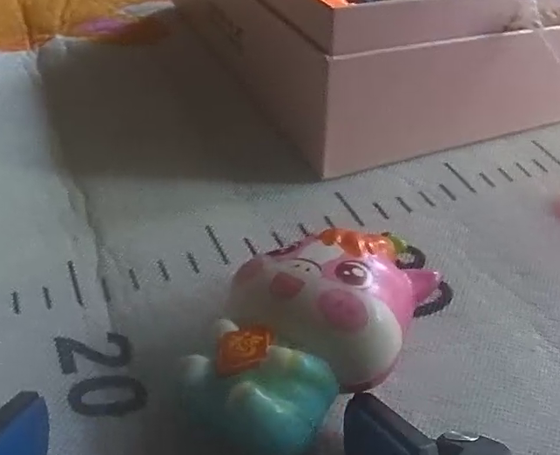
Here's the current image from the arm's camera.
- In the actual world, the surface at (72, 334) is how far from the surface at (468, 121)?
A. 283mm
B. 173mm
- B
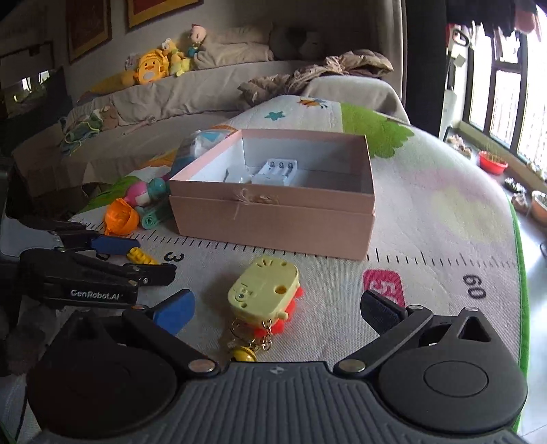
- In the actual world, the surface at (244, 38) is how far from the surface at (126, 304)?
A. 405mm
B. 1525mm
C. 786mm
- B
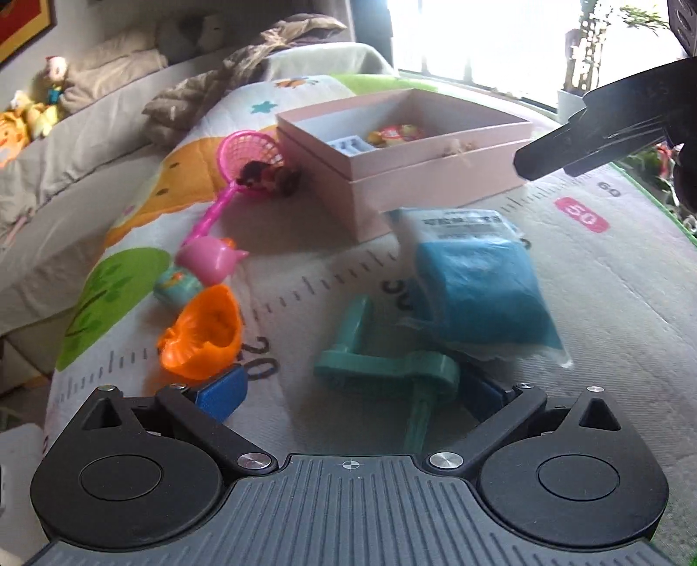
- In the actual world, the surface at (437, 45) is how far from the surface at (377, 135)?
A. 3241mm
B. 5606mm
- A
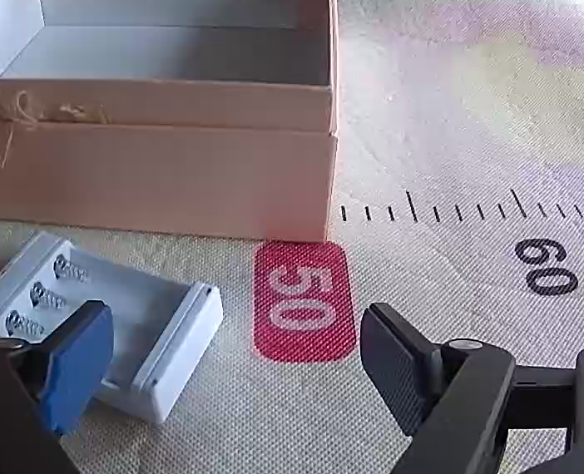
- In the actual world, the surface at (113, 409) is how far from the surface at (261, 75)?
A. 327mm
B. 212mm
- B
